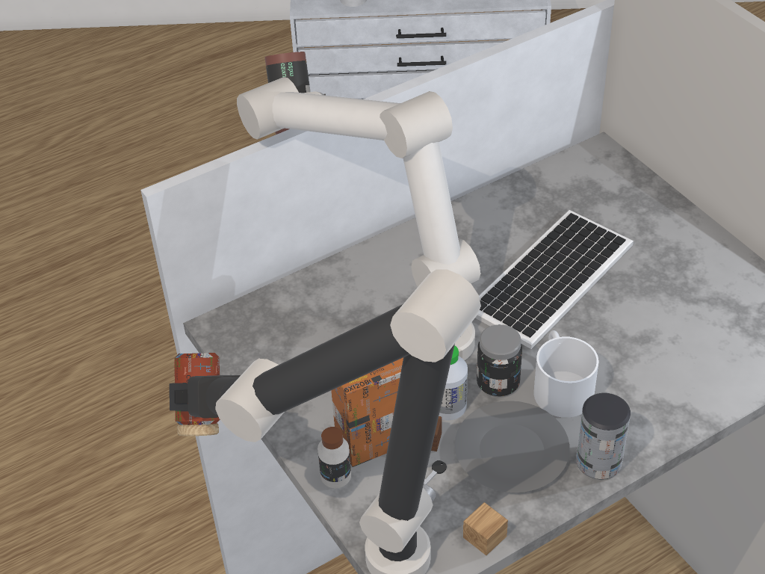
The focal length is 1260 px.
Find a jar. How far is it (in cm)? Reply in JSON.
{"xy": [499, 360], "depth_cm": 186.2}
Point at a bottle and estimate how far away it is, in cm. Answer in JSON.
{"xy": [334, 458], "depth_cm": 176.3}
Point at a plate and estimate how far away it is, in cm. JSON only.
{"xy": [512, 446], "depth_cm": 184.9}
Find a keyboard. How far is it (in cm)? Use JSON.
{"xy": [551, 276], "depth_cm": 207.8}
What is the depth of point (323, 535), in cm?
272.1
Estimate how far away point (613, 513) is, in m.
2.865
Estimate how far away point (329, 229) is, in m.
2.137
